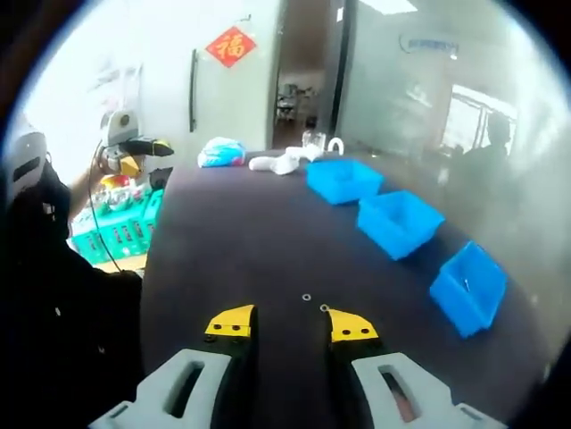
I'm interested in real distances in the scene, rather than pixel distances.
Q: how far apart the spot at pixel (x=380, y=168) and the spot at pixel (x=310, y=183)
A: That's roughly 365 millimetres.
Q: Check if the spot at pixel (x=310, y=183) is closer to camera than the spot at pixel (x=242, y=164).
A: Yes
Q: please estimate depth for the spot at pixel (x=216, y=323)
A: Its depth is about 79 millimetres.
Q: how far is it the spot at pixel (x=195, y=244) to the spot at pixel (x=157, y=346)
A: That's roughly 165 millimetres.
